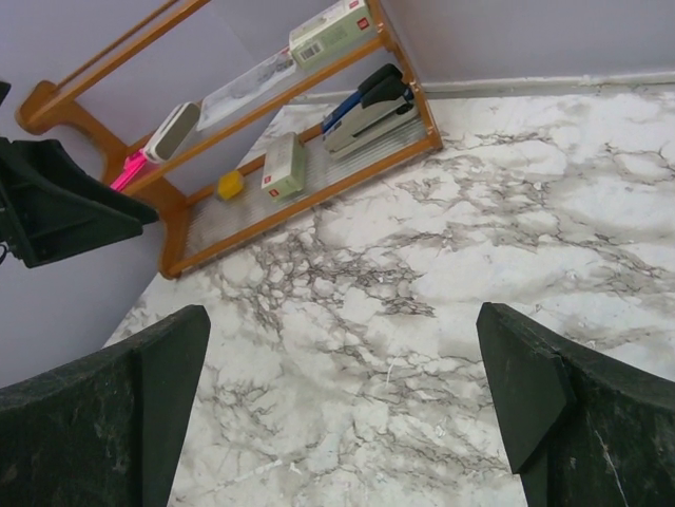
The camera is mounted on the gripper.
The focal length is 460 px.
Query: Where along the depth axis is the spot at (614, 467), counting from the camera? In cm, please.
Result: Roughly 6.9 centimeters.
Query: Where along the depth axis is the spot at (10, 125), counting from the camera? In cm, please.
Result: Roughly 68.6 centimeters.
Query: Where along the depth axis is the spot at (550, 449), counting from the camera? In cm, please.
Result: Roughly 9.4 centimeters.
Query: Where along the depth axis is the spot at (566, 428), counting from the camera? In cm, please.
Result: Roughly 8.6 centimeters.
Query: Where along the depth axis is the spot at (295, 78), counting from the camera? In cm, please.
Result: Roughly 61.1 centimeters.
Query: Where along the depth axis is the spot at (426, 146), counting from the camera? In cm, please.
Result: Roughly 60.1 centimeters.
